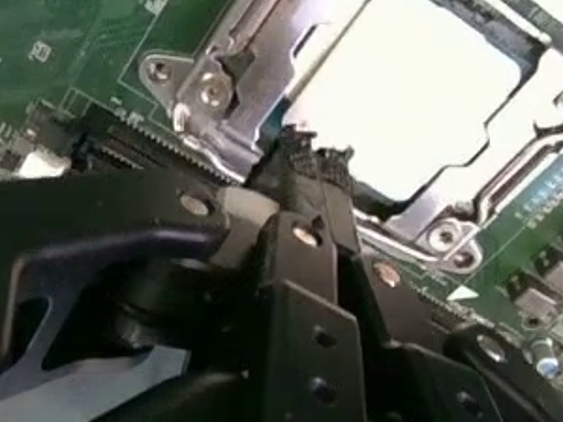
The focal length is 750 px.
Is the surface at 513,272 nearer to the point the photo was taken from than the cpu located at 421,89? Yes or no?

No

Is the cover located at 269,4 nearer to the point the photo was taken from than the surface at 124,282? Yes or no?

No

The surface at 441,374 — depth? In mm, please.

97 mm

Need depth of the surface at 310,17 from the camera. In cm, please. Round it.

16 cm

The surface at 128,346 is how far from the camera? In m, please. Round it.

0.11 m

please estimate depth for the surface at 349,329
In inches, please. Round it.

4 in

